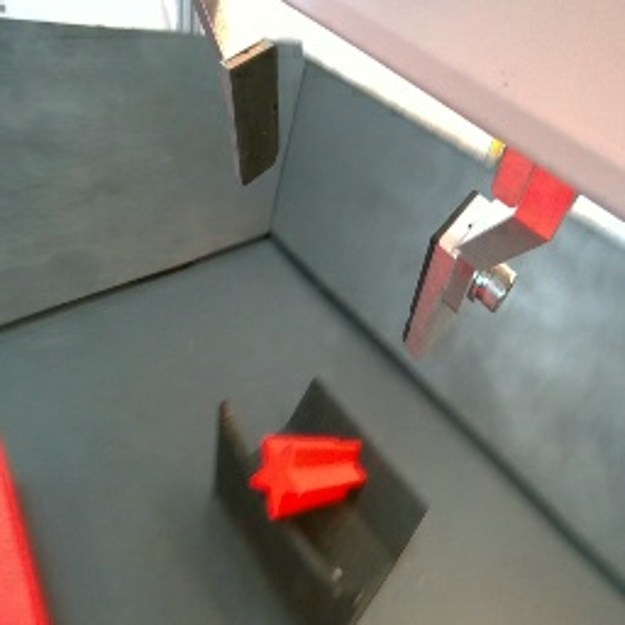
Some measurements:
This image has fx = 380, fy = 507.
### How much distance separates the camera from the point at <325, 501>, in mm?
253 mm

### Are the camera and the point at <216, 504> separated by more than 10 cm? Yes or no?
yes

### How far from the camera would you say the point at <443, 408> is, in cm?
39.7 cm

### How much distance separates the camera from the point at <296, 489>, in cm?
21.3 cm

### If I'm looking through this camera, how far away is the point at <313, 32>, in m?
0.662 m

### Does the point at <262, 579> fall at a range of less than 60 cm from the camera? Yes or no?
yes

